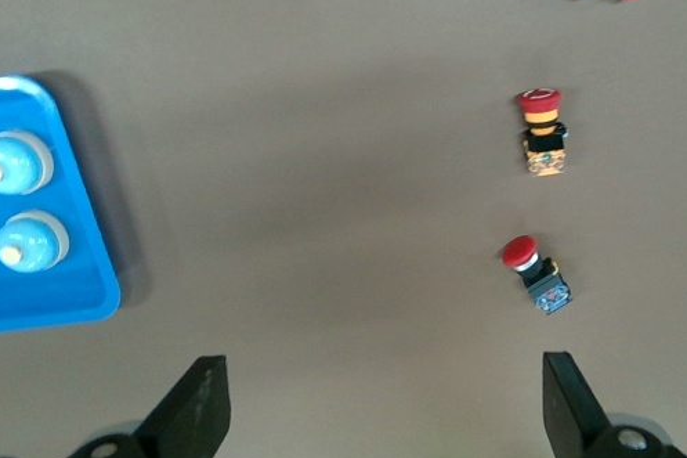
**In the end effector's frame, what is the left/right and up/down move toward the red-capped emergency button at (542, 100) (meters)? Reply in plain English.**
To line the gripper up with the red-capped emergency button at (542, 100) in its own frame, it should move 0.123 meters right and 0.083 meters up.

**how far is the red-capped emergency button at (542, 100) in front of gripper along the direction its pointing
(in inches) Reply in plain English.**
In the pointing direction, the distance still to close between the jaws and the red-capped emergency button at (542, 100) is 12.9 inches.

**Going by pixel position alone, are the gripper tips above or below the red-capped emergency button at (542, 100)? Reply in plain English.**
The gripper tips appear below the red-capped emergency button at (542, 100) in the picture.

